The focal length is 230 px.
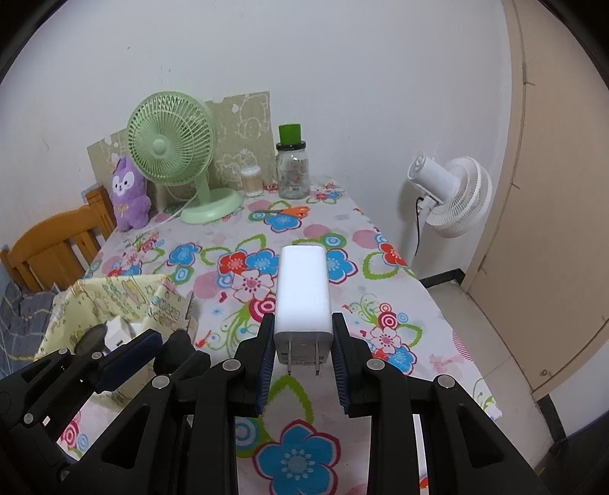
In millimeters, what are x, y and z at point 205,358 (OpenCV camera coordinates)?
(-54, 55, 116)

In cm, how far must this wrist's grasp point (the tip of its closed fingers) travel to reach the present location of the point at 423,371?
19.3

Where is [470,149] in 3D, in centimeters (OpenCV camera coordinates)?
(70.3, -46.4, 71.0)

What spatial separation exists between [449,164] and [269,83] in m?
0.63

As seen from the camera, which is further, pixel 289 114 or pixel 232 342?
pixel 289 114

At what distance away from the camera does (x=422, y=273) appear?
1172 millimetres

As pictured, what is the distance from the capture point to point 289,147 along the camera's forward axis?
0.49m

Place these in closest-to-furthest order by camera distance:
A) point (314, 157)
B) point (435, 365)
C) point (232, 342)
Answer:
point (435, 365)
point (232, 342)
point (314, 157)

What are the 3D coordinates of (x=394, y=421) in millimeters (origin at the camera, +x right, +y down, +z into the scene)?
(26, 45, 51)

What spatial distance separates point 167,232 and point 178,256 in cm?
13.0

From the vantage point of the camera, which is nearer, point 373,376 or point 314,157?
point 373,376

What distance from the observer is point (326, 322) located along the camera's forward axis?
0.10 m

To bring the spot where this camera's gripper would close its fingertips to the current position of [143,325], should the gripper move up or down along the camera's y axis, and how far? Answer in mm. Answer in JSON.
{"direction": "down", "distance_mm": 26}

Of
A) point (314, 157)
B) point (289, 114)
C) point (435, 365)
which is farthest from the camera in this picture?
point (314, 157)

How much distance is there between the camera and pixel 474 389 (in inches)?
7.47

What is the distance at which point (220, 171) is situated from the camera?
0.62 m

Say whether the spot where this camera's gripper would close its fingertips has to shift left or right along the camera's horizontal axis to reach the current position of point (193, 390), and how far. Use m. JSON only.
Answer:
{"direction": "left", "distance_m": 0.040}

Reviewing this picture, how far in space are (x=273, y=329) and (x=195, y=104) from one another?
436 mm

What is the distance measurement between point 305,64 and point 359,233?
49.5 centimetres

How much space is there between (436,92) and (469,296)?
3.810 feet

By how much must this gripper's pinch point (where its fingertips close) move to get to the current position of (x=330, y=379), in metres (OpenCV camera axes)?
(0.030, 0.094, 0.104)

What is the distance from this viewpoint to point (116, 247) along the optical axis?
48.0 centimetres

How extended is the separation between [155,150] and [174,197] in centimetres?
28.9

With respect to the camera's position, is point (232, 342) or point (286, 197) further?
point (286, 197)

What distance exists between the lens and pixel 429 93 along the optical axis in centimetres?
55.6

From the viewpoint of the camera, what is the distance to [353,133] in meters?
0.63

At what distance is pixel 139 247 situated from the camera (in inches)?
18.49
